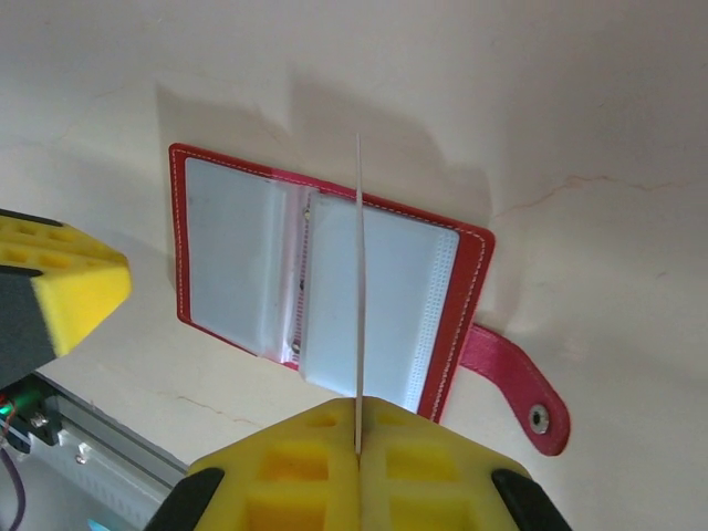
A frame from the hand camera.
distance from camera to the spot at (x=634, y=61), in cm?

Somewhere near 12 cm.

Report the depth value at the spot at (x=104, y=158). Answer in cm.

Close to 24 cm.

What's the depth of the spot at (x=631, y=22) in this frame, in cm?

Roughly 12 cm from the viewpoint.

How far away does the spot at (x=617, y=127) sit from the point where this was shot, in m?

That's 0.13 m.

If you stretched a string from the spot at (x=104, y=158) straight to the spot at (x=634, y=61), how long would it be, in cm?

About 25 cm.

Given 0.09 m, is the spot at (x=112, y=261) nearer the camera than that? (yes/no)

no

